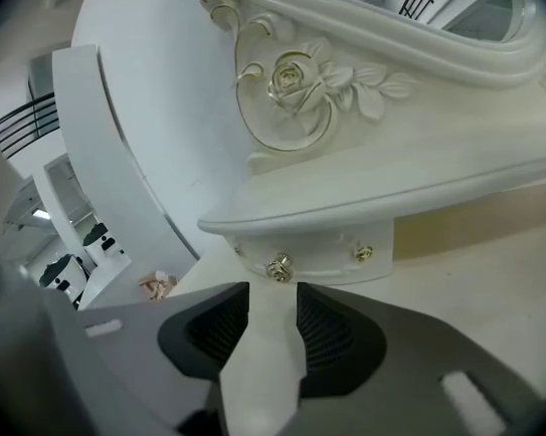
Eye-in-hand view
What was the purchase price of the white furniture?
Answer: The photograph cannot show that.
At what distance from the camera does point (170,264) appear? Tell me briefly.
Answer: About 65.4 cm from the camera.
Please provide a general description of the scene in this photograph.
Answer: A gripper with two black, ridged fingertips is positioned in front of a white piece of furniture with ornate carved decoration and metallic fittings. Part of a framed mirror is visible at the top. To the left, the background shows pale walls, a dark railing and some black and white objects.
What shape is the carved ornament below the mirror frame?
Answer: It is shaped like a rose with leaves and curling scrolls.
